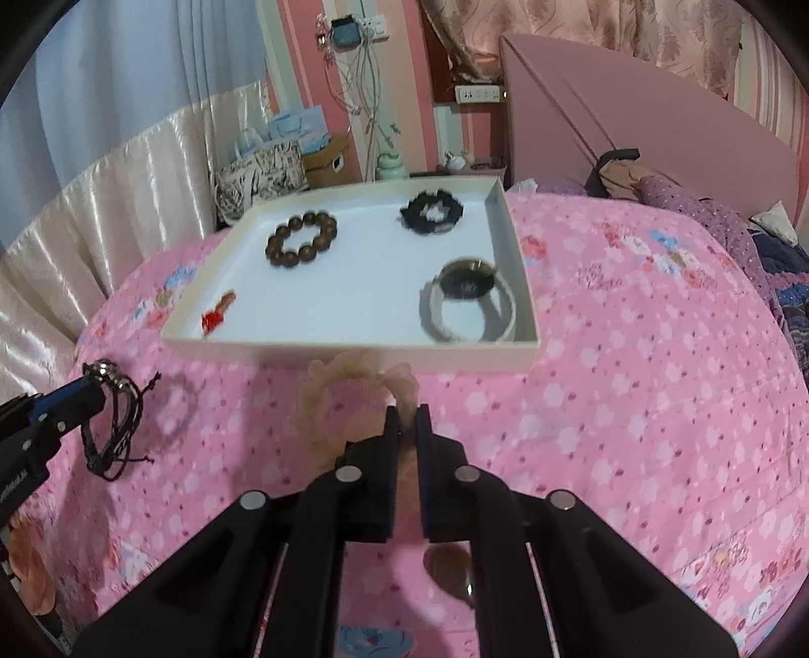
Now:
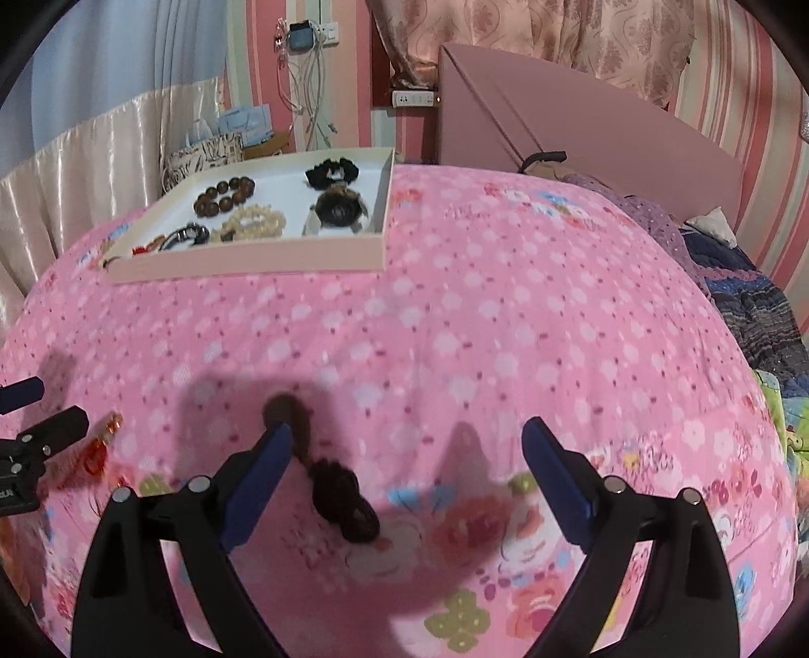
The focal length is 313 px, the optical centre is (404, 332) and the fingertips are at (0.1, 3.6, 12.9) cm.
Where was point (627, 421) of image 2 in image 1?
[726, 524]
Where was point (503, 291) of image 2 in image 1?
[647, 399]
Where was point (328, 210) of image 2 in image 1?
[456, 284]
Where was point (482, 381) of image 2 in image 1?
[629, 512]
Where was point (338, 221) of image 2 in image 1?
[466, 295]
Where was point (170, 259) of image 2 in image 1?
[262, 349]
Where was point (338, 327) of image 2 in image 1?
[494, 457]
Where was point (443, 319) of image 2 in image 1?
[598, 442]
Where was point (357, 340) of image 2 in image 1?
[515, 473]
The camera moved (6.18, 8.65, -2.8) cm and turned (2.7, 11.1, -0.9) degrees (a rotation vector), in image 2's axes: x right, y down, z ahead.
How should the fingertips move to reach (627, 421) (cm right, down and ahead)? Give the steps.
Same point in image 1: (726, 524)
Lens distortion: too large to triangulate
Estimated depth ≈ 14.9 cm
Right of the camera ≈ 13.6 cm
Down from the camera ≈ 5.4 cm
From the fingertips = (right, down, depth) - fingertips = (13.6, 5.4, 14.9) - (0.1, 3.6, 12.9) = (13.5, 1.8, 2.0) cm
Between the fingers? no
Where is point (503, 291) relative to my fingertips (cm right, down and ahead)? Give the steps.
Same point in image 1: (647, 399)
Lens distortion: too large to triangulate
Estimated depth ≈ 22.0 cm
Right of the camera ≈ 7.2 cm
Down from the camera ≈ -3.0 cm
From the fingertips = (right, down, depth) - fingertips = (7.2, -3.0, 22.0) - (0.1, 3.6, 12.9) = (7.1, -6.6, 9.1) cm
Between the fingers? no
